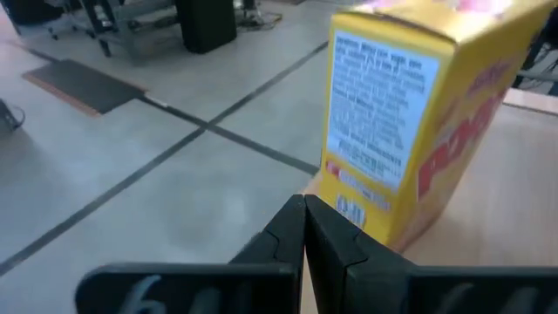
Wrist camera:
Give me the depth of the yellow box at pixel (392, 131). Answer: around 0.09 m
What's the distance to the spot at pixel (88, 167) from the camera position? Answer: around 1.73 m
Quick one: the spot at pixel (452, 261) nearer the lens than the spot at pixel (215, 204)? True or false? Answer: true
